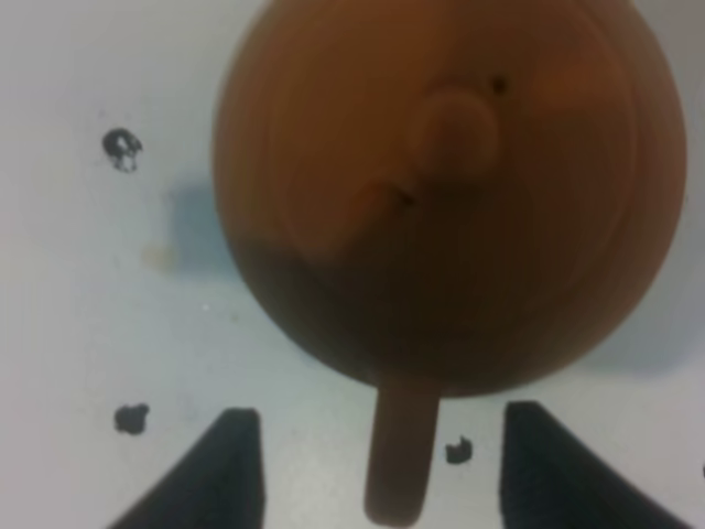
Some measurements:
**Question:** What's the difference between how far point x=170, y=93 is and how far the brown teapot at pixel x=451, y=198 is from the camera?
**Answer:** Point x=170, y=93 sits 7 centimeters further back.

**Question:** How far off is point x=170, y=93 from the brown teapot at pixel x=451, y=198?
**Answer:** I'd say 10 centimeters.

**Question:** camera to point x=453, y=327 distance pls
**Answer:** Depth: 11 centimeters.

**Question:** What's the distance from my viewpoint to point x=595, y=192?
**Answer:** It's 10 centimeters away.

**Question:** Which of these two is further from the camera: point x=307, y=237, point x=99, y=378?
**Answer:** That's point x=99, y=378.

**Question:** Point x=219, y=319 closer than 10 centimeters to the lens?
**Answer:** nope

